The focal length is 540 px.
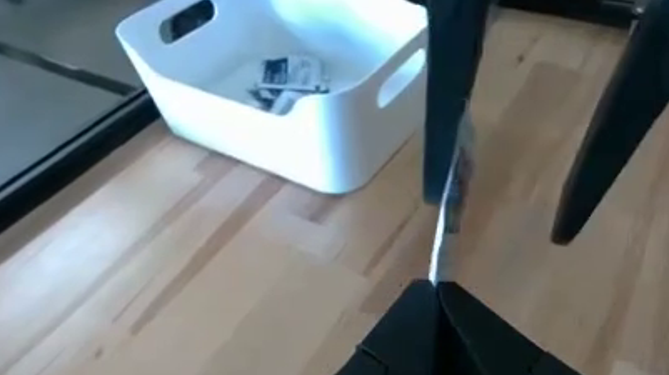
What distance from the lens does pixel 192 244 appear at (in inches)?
13.33

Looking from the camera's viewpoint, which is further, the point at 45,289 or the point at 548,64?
the point at 548,64

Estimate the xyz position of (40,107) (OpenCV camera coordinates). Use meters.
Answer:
(-1.162, -0.315, 2.303)

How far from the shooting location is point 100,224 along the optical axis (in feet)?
1.196

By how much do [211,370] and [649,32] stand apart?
0.786ft

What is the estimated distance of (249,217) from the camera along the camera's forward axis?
0.350m

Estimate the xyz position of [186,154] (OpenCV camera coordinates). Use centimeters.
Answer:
(-10.7, -2.4, 41.1)

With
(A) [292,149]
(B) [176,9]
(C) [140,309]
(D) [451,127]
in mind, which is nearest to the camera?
(D) [451,127]

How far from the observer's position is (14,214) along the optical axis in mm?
373

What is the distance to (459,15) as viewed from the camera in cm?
11.9

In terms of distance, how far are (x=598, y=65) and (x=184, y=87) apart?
13.00 inches

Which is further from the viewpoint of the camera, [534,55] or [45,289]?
[534,55]

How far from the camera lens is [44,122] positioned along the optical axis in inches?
87.36

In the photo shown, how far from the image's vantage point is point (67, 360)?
11.28 inches

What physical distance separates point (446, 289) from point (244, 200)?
10.85 inches

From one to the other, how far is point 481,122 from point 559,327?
183 millimetres

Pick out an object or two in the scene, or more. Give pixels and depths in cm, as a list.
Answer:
- white bin (279, 72): 45.0 cm

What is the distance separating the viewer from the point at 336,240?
32.5cm
